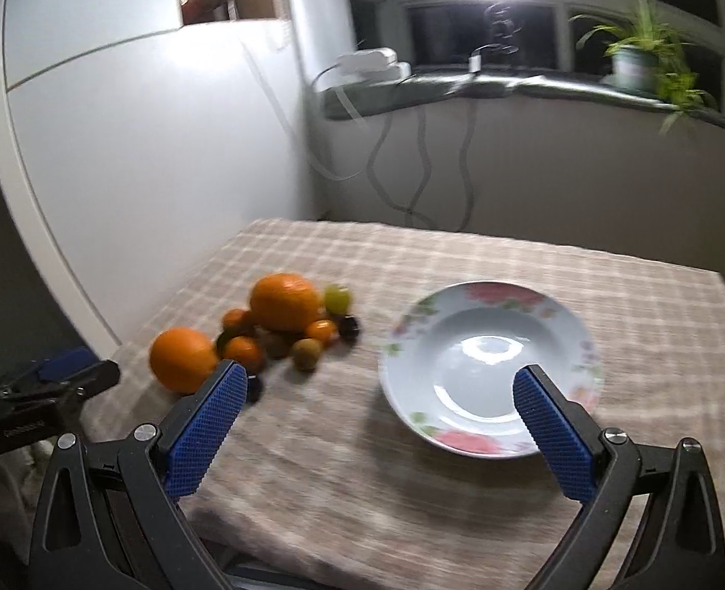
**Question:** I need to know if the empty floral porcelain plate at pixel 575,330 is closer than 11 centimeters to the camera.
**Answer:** No

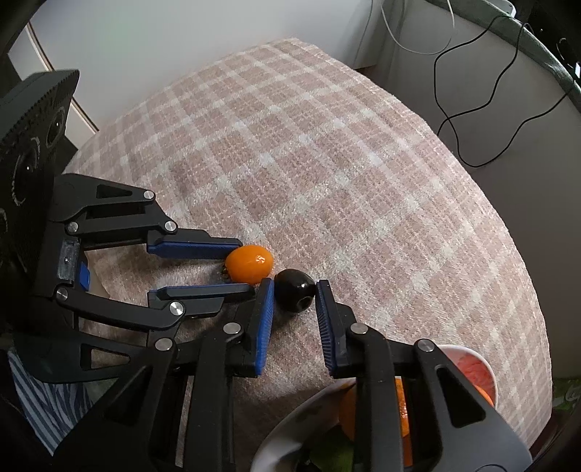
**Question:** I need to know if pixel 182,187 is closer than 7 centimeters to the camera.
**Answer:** No

